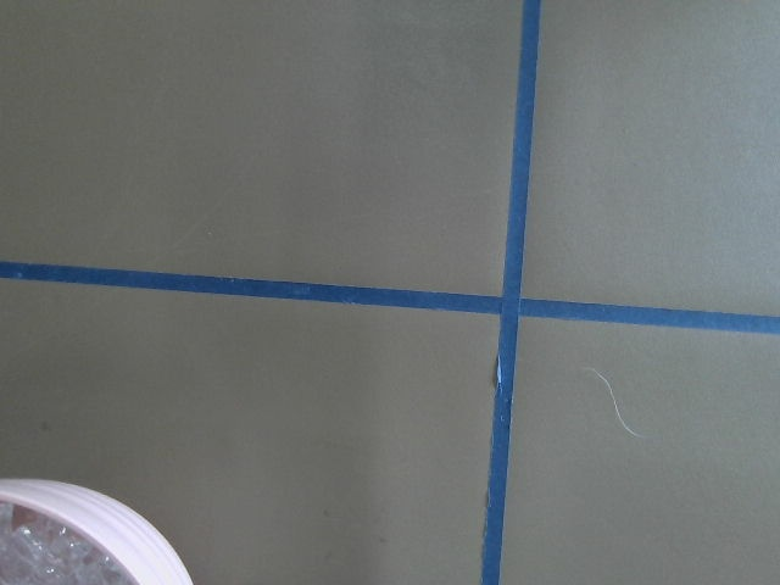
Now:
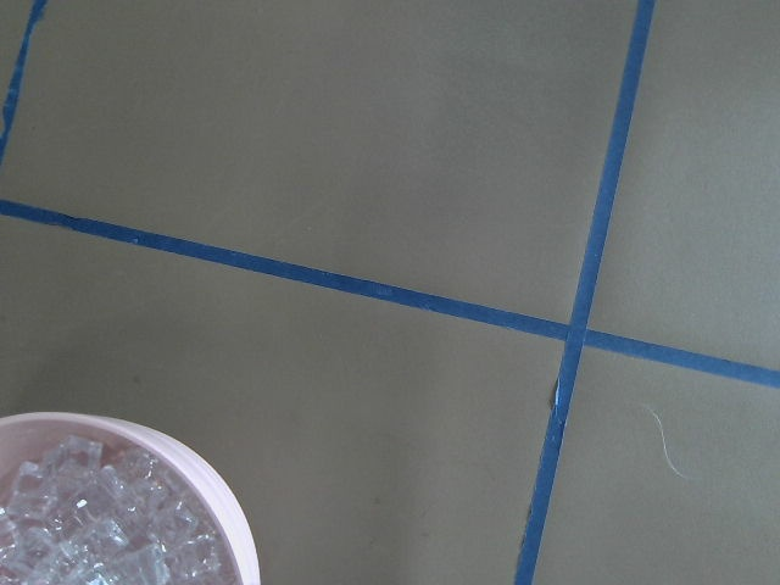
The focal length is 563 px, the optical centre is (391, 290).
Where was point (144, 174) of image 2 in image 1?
[17, 200]
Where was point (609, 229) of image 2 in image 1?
[530, 189]
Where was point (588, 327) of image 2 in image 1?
[521, 296]
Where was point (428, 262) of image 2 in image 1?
[344, 252]
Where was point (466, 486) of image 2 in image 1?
[418, 483]
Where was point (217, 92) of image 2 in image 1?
[84, 96]
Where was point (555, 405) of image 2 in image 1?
[498, 383]
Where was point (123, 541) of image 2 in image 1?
out of view
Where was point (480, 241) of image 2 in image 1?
[396, 222]
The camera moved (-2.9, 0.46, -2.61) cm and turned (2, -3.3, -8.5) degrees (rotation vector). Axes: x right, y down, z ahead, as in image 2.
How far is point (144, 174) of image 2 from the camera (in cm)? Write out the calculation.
In image 1: (17, 200)
Lens distortion: small
Without the rotation = (17, 200) rotated by (-2, 3.3, 8.5) degrees = (79, 173)
Shift in x = 79 - 144 = -65 px
Pixels from centre = 79 - 391 = -312 px
Depth = (focal length · move right - pixels from centre · move ahead) / shift = (563 · (-2.9) - (-312) · (-2.61)) / (-65) = (-1632.7 - 814.32) / (-65) = -2447.02 / (-65) = 37.6 cm
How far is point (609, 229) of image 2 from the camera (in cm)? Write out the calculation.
In image 1: (530, 189)
Lens distortion: small
Without the rotation = (530, 189) rotated by (-2, 3.3, 8.5) degrees = (576, 232)
Shift in x = 576 - 609 = -33 px
Pixels from centre = 576 - 391 = 185 px
Depth = (focal length · move right - pixels from centre · move ahead) / shift = (563 · (-2.9) - 185 · (-2.61)) / (-33) = (-1632.7 - (-482.85)) / (-33) = -1149.85 / (-33) = 34.8 cm
